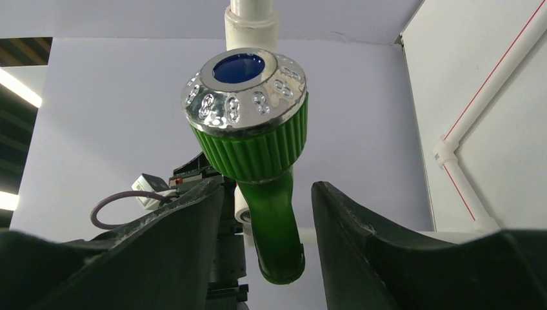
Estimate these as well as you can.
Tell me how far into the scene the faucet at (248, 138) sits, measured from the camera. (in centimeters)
8.3 cm

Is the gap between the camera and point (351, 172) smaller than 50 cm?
nope

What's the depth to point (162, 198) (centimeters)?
34.5 cm

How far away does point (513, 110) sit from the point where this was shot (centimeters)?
40.3 cm

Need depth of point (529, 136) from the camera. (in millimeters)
378 mm

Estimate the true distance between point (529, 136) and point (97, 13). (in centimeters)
89.3 cm

